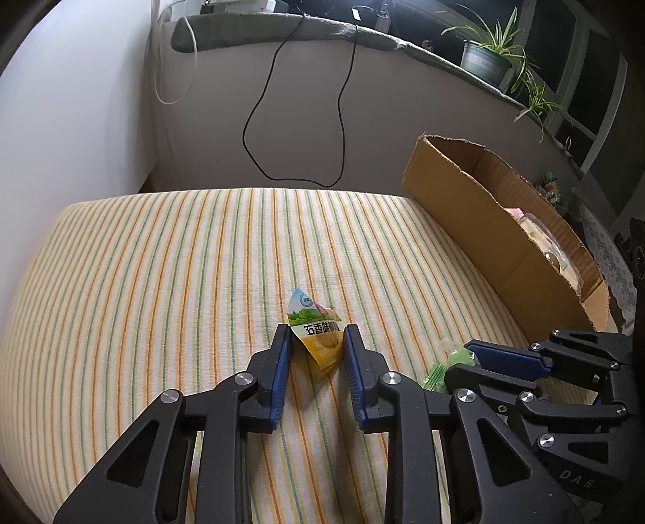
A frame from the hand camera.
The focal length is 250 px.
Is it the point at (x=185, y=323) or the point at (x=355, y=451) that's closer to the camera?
The point at (x=355, y=451)
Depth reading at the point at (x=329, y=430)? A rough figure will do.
10 cm
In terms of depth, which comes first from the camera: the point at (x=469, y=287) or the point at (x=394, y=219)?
The point at (x=469, y=287)
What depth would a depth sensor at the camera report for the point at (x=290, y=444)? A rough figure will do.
9 cm
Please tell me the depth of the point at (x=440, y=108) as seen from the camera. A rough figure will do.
43 cm
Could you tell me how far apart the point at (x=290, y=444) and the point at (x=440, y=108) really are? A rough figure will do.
62 cm
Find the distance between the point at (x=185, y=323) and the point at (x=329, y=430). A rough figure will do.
9 cm
